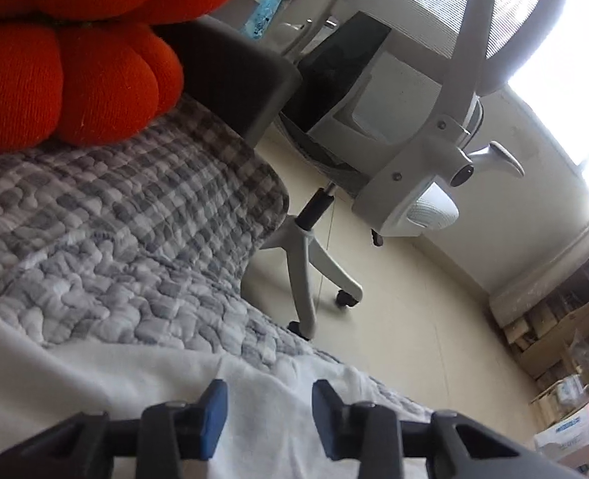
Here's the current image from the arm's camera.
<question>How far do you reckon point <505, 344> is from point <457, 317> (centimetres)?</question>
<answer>59.8 cm</answer>
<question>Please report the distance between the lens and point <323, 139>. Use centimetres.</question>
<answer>67.3 cm</answer>
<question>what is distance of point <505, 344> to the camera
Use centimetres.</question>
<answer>204.2 cm</answer>
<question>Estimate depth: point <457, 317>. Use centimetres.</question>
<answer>179.3 cm</answer>
